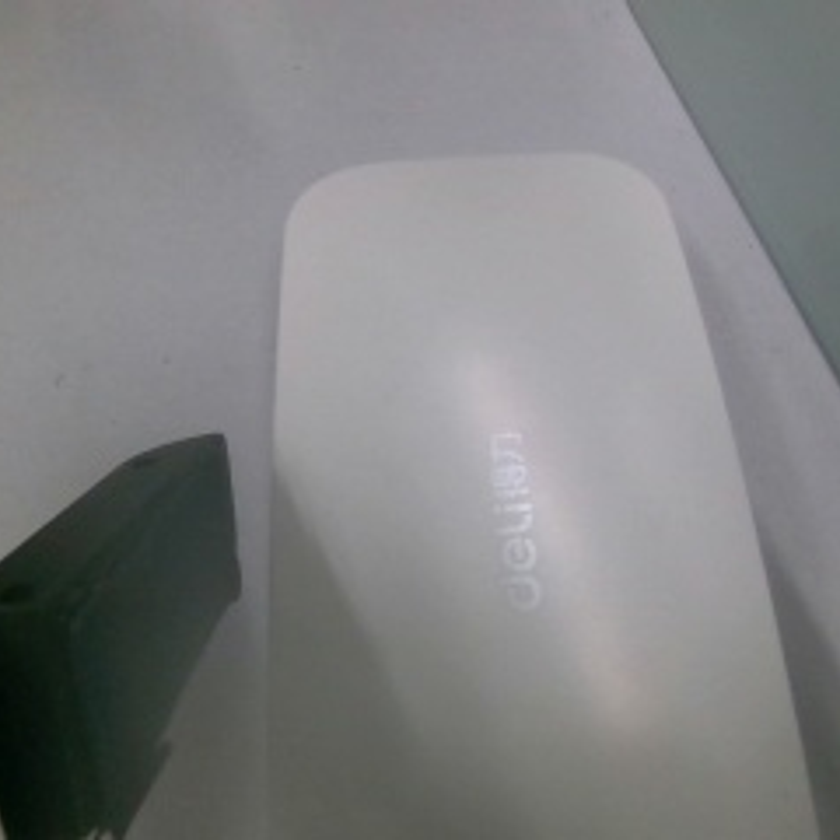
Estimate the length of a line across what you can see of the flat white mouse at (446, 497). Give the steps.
Physical size ≈ 6.8 cm
Edges: (274, 497), (747, 497)
Size in pixels = 747 − 274 = 473 px
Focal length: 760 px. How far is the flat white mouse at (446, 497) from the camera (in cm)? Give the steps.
Distance = focal length × physical size / size in pixels = 760 × 6.8 / 473 = 10.9 cm
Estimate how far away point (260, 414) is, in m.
0.133
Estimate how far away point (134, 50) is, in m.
0.167
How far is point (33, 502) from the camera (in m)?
0.127
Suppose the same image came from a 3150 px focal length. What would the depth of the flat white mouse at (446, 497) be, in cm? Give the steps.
Distance = focal length × physical size / size in pixels = 3150 × 6.8 / 473 = 45.3 cm
